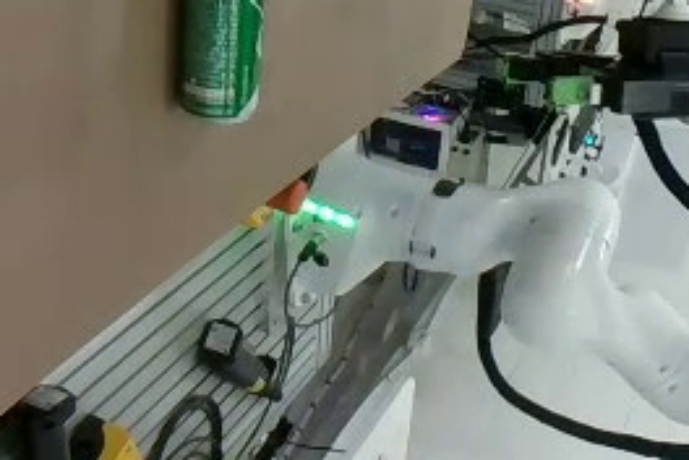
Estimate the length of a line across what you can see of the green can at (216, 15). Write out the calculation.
Actual size ≈ 5.4 cm
Edges: (178, 14), (261, 17)
Apparent size = √((261 - 178)² + (17 - 14)²) = 83 px
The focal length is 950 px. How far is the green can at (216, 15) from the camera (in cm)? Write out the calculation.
Depth = focal length × actual size / apparent size = 950 × 5.4 / 83 = 61.8 cm
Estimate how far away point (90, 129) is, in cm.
51.6
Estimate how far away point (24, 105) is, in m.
0.46
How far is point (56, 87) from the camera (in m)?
0.48
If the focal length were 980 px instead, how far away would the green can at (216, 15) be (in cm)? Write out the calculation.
Depth = focal length × actual size / apparent size = 980 × 5.4 / 83 = 63.8 cm
